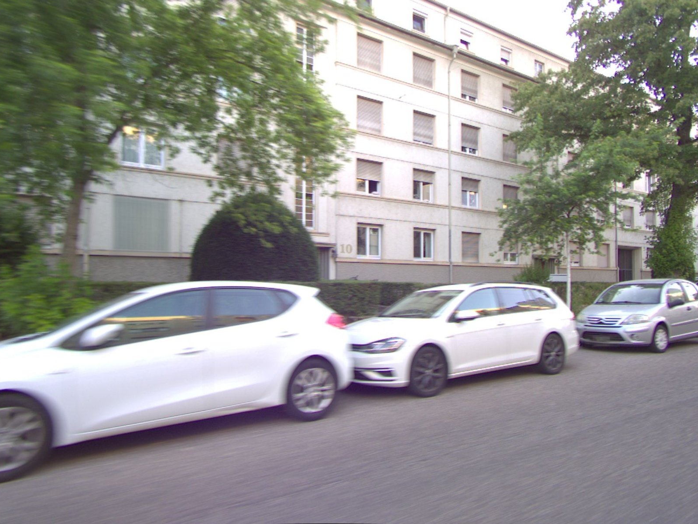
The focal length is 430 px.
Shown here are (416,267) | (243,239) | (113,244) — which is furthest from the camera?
(416,267)

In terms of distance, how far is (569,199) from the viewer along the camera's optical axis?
15.8 meters

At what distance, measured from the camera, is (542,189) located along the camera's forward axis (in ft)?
50.8

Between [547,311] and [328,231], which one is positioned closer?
[547,311]

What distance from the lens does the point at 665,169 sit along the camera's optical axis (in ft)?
56.1

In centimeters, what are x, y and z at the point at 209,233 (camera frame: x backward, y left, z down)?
(-1208, 398, -77)

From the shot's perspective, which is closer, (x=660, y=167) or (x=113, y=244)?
(x=113, y=244)

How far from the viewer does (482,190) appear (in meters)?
25.8

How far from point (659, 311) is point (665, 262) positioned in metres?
13.4

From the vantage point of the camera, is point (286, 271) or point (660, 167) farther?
point (660, 167)

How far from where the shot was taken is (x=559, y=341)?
7.14m

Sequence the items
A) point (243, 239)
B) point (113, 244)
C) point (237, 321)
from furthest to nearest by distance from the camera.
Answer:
point (113, 244) > point (243, 239) > point (237, 321)

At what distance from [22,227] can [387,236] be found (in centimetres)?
1531

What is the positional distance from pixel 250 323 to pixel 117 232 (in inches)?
535

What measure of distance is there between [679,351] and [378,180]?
15247 millimetres

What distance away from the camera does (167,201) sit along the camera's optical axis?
53.0 feet

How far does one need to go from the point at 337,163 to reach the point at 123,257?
35.4 feet

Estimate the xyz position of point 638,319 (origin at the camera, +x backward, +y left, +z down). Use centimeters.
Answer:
(-906, -593, 113)

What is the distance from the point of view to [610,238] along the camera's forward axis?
33449 mm

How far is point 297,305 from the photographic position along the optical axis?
4723mm

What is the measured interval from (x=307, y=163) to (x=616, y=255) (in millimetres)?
36061

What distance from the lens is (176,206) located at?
16.3m

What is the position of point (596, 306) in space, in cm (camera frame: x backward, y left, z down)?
(-982, -551, 96)
